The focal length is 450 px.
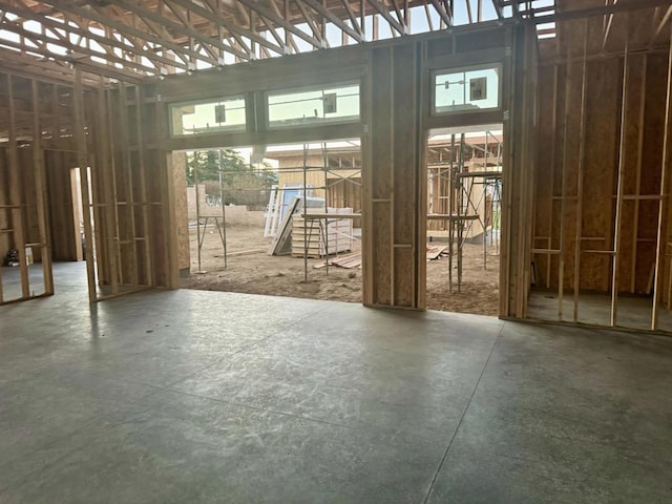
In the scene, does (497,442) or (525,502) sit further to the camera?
(497,442)

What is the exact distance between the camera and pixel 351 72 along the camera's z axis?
20.4ft

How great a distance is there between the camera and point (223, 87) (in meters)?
7.04

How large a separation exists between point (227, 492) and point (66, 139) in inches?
392

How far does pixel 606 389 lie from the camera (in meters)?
3.57

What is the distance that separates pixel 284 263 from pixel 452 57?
7.55m

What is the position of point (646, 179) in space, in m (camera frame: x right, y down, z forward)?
(4.61, -1.08, 6.66)

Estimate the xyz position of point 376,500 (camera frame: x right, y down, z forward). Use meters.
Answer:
(0.20, 1.25, 2.25)

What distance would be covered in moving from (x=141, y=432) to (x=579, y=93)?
7310 millimetres

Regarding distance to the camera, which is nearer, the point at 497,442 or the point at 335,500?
the point at 335,500

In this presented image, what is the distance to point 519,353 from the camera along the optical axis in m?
4.44

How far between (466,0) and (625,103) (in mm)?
2256

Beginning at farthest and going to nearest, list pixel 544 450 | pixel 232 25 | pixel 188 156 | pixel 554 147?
pixel 188 156 → pixel 554 147 → pixel 232 25 → pixel 544 450

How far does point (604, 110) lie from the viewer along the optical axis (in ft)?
22.4

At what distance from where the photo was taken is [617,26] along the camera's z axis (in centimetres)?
650

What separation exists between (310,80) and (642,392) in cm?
540

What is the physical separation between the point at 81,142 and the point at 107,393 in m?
4.52

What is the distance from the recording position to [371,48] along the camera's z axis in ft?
19.8

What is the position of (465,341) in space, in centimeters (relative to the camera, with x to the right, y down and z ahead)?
(140, 97, 483)

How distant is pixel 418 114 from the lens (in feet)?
19.5

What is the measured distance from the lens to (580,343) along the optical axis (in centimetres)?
473

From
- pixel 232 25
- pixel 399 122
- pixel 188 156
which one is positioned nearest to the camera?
pixel 232 25
